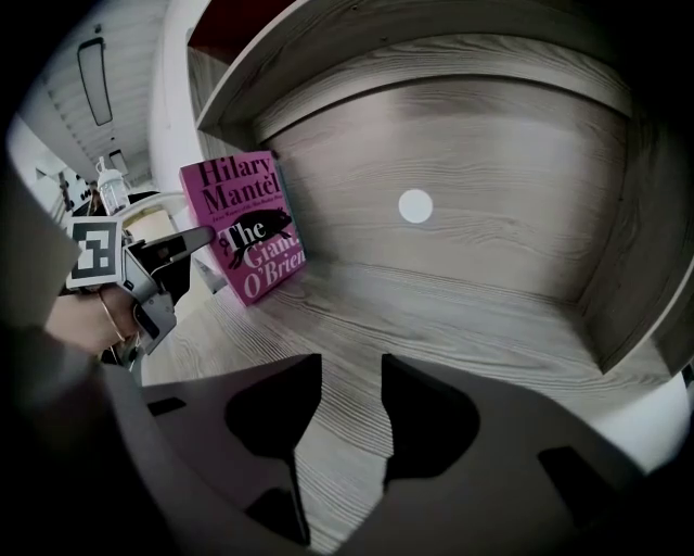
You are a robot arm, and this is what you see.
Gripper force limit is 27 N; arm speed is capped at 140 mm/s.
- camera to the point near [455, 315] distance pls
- 184 mm
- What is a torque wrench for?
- It tightens a bolt or nut to a specific torque.
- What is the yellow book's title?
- The book is pink: The Giant, O'Brien.
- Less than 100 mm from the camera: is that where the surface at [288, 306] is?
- no
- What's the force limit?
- 27 N
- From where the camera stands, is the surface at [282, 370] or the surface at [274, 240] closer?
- the surface at [282, 370]
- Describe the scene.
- A fisheye view looks into a pale wood-grain shelf compartment with a pink Hilary Mantel book standing at its left side. A gripper with a black-and-white square marker is next to the book, with a person's hand or wrist close by. The camera's own two jaws are in the foreground, and a room with ceiling lights is visible at the left.
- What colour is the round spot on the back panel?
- The round spot is white.
